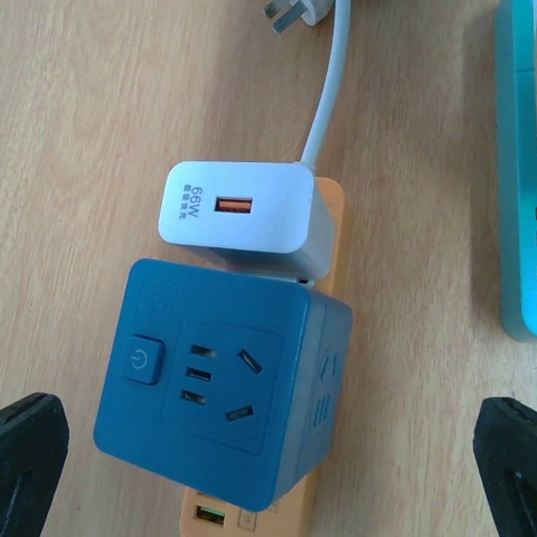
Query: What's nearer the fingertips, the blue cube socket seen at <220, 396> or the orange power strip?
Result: blue cube socket
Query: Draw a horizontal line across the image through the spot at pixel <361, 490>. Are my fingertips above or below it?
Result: above
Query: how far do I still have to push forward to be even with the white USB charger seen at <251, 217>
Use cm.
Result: 5.7
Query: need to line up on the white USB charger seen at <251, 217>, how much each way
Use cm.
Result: 0.7 left / 2.6 up
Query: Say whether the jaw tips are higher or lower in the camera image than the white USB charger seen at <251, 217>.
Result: lower
